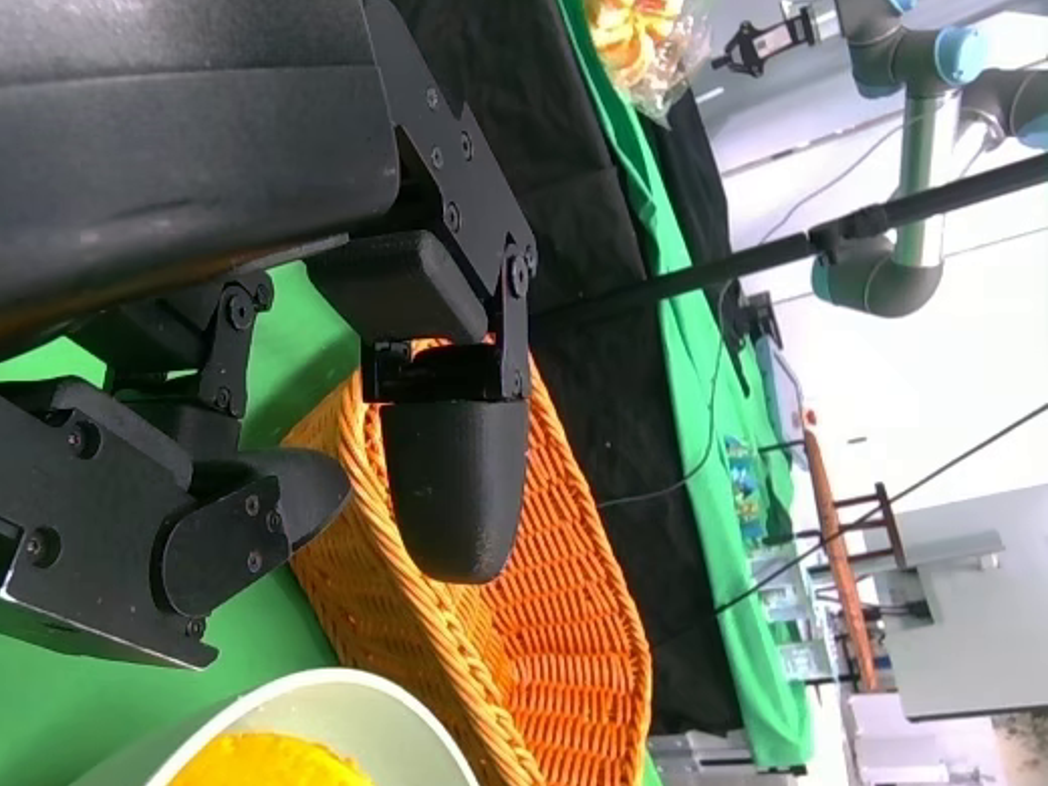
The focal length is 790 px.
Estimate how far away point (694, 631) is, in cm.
96.9
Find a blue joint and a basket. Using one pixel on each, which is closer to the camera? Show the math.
Blue joint: at (960, 49), depth ≈ 104.9 cm
Basket: at (531, 664), depth ≈ 50.0 cm
Compare the depths: 50.0 < 104.9
Answer: basket
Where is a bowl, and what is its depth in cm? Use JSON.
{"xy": [347, 710], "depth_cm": 25.6}
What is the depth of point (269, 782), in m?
0.22
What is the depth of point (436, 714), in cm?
34.2
